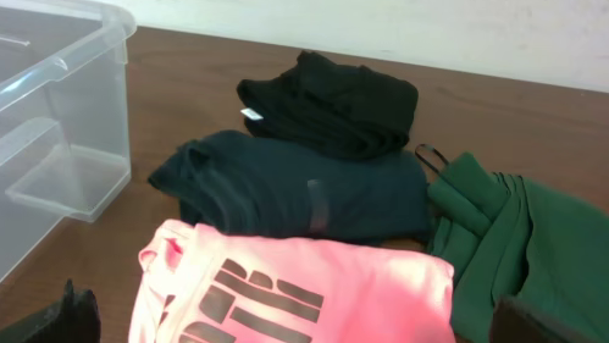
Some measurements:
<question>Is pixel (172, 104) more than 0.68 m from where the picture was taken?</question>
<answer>Nope.</answer>
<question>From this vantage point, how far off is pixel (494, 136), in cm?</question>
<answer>46.8 cm.</answer>
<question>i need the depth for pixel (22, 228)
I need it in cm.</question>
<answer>25.8 cm.</answer>
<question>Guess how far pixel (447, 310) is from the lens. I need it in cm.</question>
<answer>21.6 cm.</answer>
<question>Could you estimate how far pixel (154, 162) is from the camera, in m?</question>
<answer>0.367 m.</answer>
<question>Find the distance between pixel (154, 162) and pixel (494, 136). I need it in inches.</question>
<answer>14.9 in.</answer>
